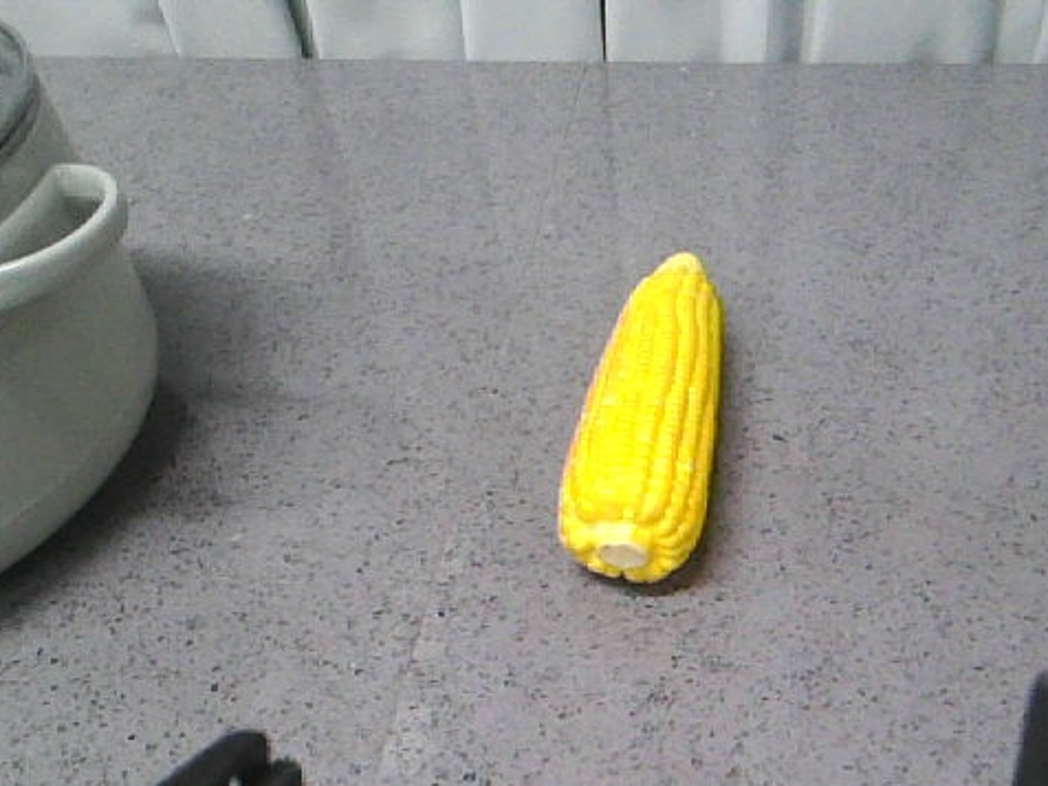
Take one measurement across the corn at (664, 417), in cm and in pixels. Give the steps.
True size ≈ 4.8 cm
Edges: (583, 408), (714, 424)
Apparent size = √((714 - 583)² + (424 - 408)²) = 132 px
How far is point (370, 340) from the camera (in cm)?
49.3
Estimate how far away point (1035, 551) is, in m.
0.388
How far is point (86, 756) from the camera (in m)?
0.341
